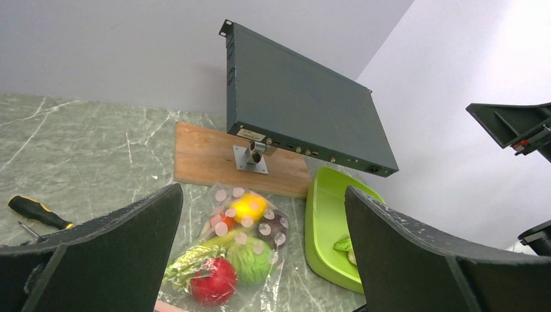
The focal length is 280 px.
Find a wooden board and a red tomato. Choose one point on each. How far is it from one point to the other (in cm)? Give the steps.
Wooden board: pixel (205, 166), depth ≈ 75.0 cm
Red tomato: pixel (213, 287), depth ≈ 48.1 cm
Gap across the image ≈ 21.7 cm
Depth gap = 75.0 - 48.1 = 26.9 cm
Distance = sqrt(gap across the image^2 + depth gap^2) = sqrt(21.7^2 + 26.9^2) = 34.6 cm
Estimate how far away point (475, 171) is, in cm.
83.2
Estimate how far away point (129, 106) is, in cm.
79.1
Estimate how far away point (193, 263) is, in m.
0.497
